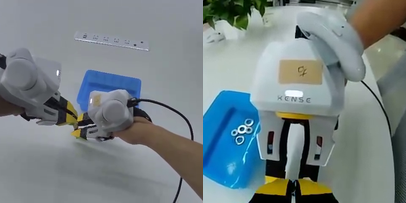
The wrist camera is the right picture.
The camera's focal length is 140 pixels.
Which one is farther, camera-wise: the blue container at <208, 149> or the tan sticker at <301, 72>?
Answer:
the blue container
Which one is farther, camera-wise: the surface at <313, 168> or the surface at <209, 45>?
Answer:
the surface at <209, 45>
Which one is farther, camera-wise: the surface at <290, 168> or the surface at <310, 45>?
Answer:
the surface at <290, 168>
